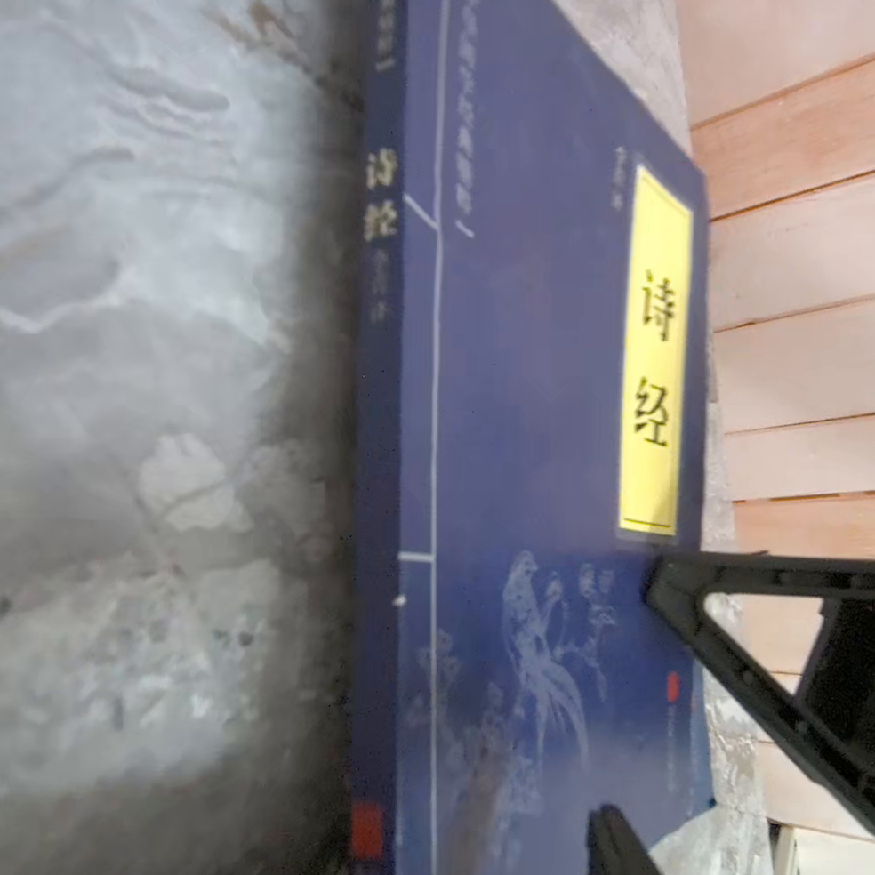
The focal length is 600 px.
How far does the hand need to go straight ahead to be even with the navy book? [centimeters] Say it as you would aloud.
Six centimetres
Work out how far left or right the navy book is from the claw. [centimeters] Say it as you would aloud.
One centimetre right
How far up or down in the gripper frame must the TCP shift to be aligned with the navy book? [centimeters] Say it as you would aloud.
Six centimetres up
